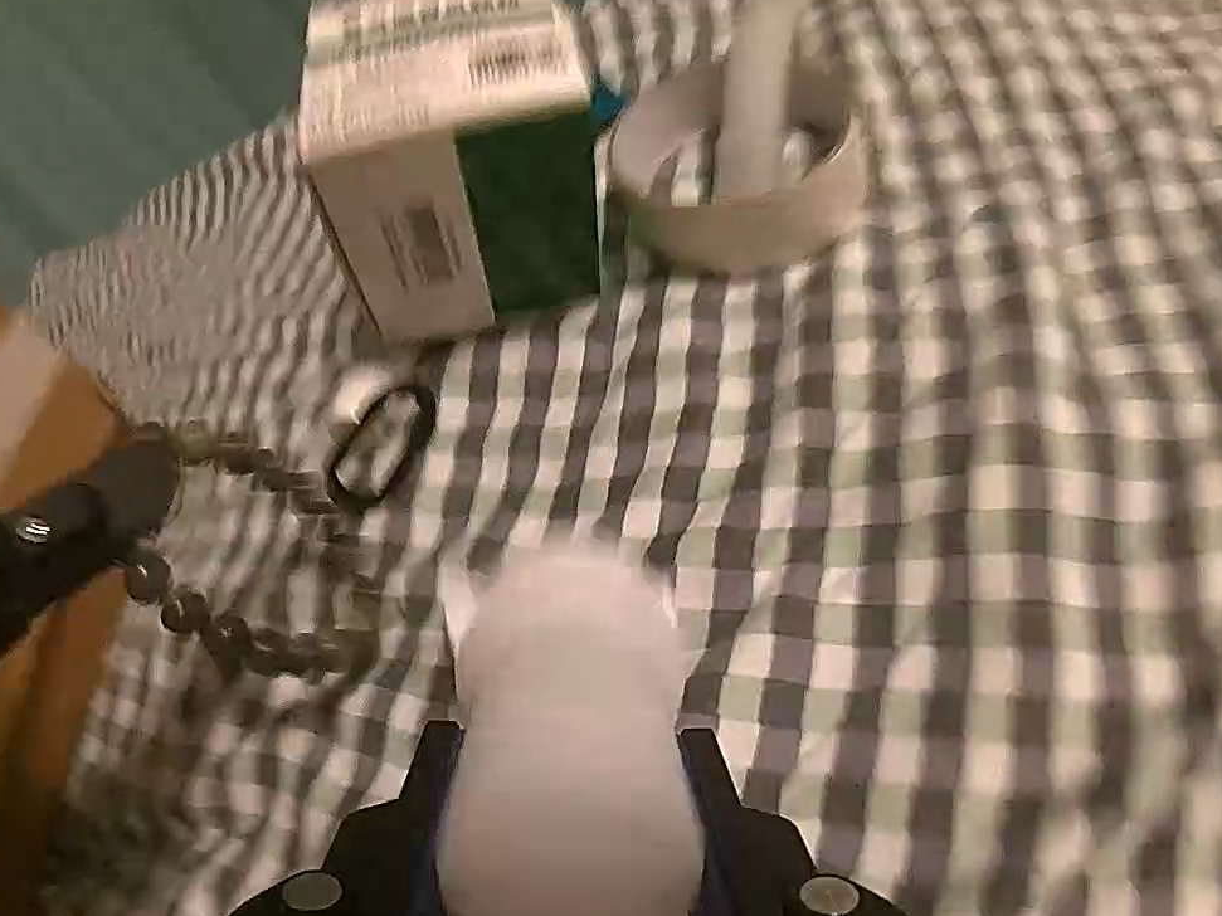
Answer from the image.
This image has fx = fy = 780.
Of the two sideways gaps around the black oval clip located at 350,500, is the gap to the left border the smaller one? yes
For someone standing behind the camera and looking the same way, is the black oval clip located at 350,500 to their left or right? left
